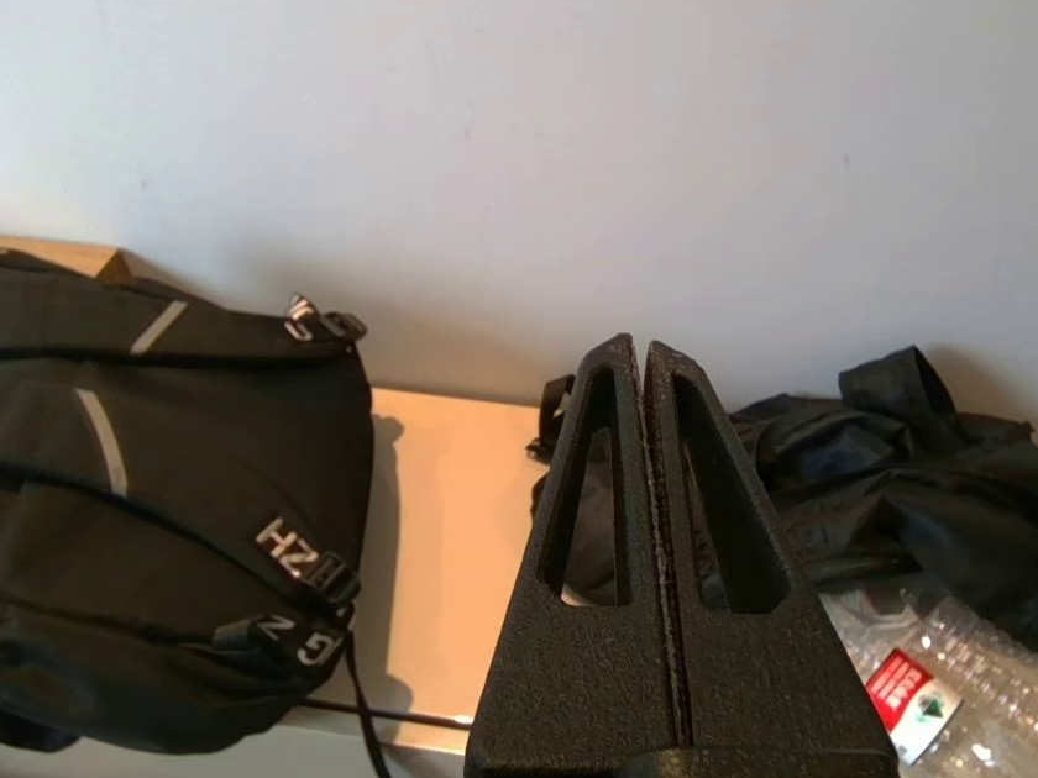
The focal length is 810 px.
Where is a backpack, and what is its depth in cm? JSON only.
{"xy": [67, 492], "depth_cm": 45.7}
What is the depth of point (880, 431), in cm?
64.8
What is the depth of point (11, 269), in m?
0.571
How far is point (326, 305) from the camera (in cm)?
76.1
